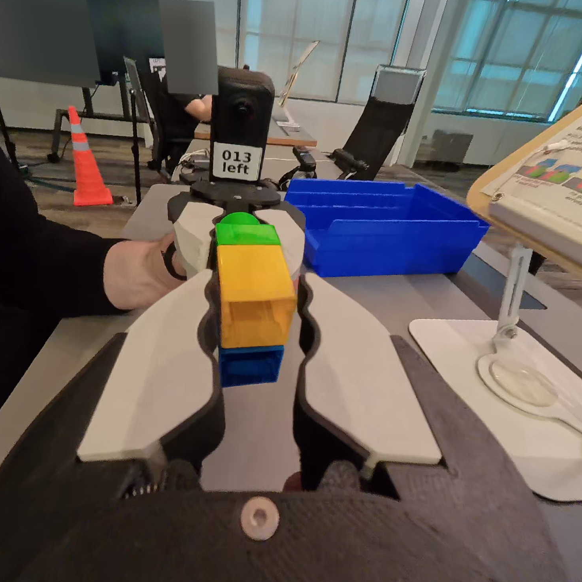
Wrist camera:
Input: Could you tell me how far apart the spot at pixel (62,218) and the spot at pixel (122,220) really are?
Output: ~1.4 feet.
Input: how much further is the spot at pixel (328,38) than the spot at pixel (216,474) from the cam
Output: ~14.2 feet.
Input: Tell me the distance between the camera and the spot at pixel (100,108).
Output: ~12.6 feet.
